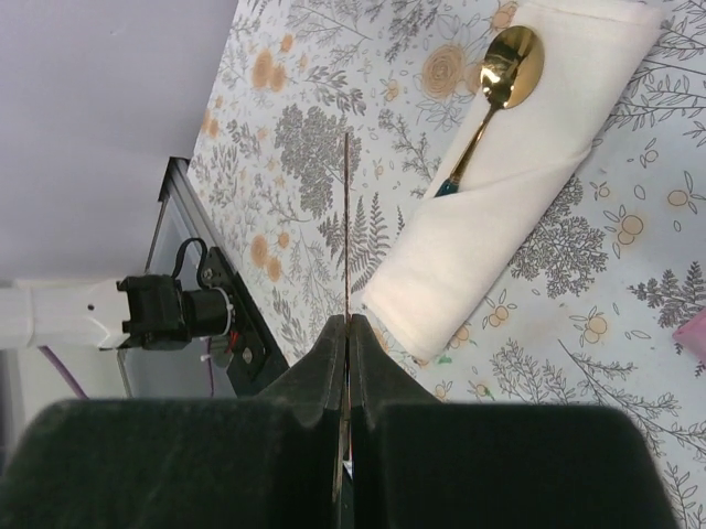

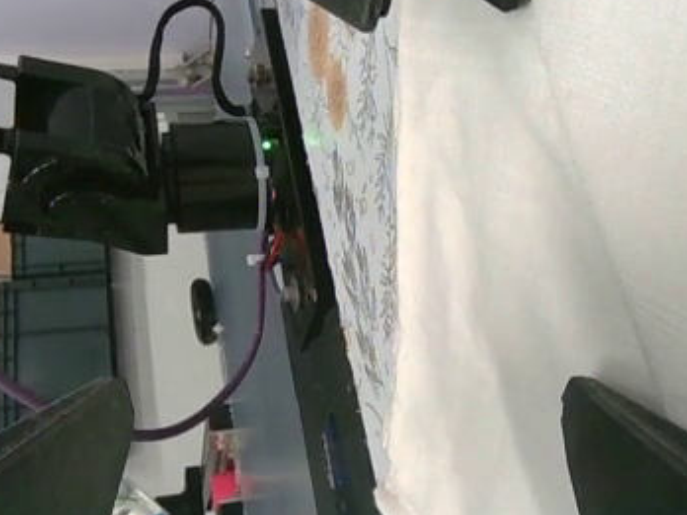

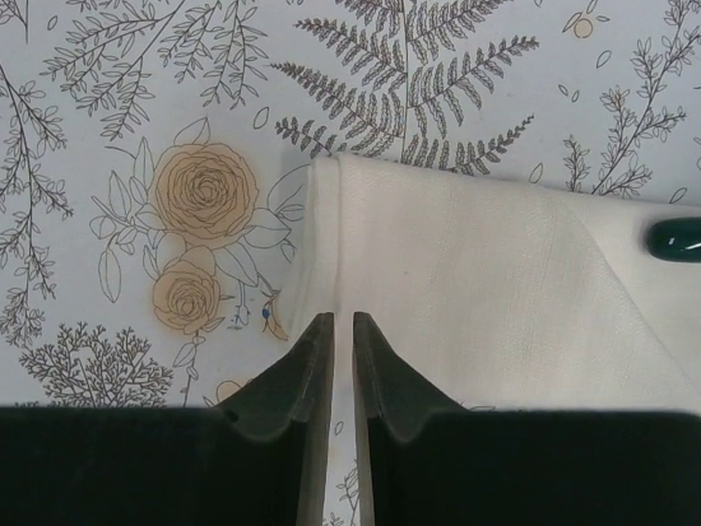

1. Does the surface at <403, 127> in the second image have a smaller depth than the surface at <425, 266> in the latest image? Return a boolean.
false
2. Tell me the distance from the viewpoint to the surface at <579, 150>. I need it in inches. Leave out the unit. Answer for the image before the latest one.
5.9
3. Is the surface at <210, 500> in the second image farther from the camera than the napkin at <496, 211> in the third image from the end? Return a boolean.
true
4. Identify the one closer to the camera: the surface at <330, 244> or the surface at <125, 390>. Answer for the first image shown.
surface at <330, 244>
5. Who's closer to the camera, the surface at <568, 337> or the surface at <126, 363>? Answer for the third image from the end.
surface at <568, 337>
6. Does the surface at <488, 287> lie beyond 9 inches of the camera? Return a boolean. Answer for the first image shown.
true
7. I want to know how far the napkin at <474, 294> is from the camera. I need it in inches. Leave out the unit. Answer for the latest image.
7.1
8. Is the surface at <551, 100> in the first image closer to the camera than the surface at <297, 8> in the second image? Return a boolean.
true
